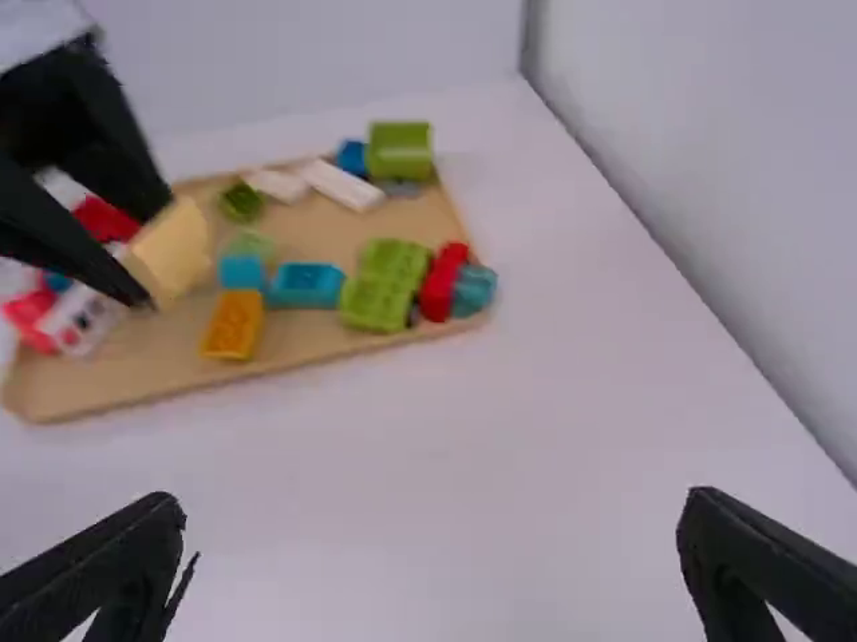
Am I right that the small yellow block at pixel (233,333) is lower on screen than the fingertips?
no
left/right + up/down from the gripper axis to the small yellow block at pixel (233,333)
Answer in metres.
left 0.150 metres, then down 0.105 metres
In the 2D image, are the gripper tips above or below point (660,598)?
above
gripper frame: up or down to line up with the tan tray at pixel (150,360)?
down
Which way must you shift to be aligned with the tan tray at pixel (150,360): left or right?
left
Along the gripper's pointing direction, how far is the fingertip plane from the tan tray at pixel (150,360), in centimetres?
around 28.4 centimetres
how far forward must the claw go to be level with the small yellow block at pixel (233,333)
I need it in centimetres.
around 28.3 centimetres
